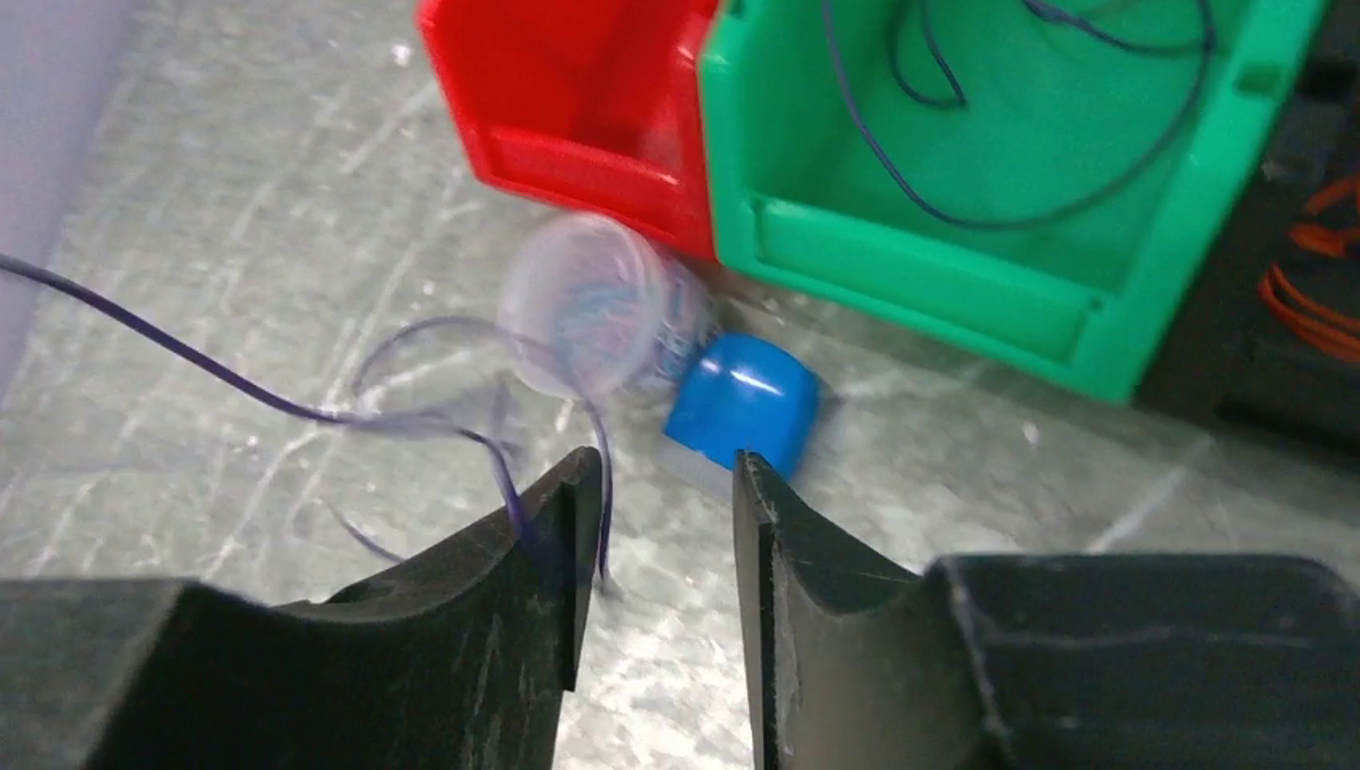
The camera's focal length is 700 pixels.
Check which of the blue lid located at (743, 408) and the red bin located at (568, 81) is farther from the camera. the red bin
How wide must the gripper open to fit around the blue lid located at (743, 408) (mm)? 46 mm
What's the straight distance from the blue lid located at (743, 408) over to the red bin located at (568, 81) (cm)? 16.5 cm
